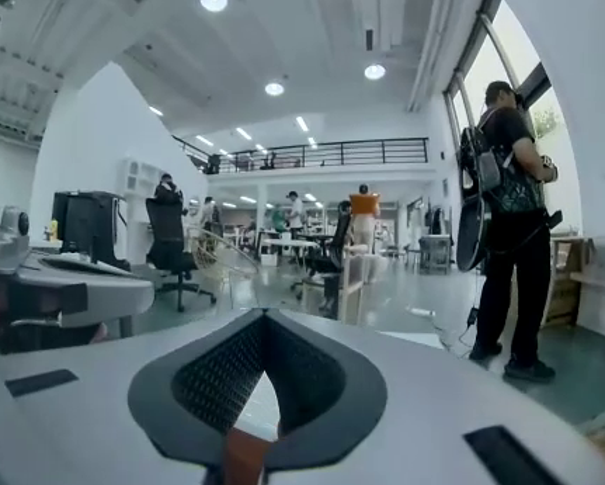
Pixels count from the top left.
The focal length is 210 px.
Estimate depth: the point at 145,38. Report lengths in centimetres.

~295.1 cm.

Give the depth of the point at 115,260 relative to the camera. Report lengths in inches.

~79.3 in.

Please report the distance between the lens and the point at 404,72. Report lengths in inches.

~165.6 in.

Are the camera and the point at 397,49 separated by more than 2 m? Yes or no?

Yes.

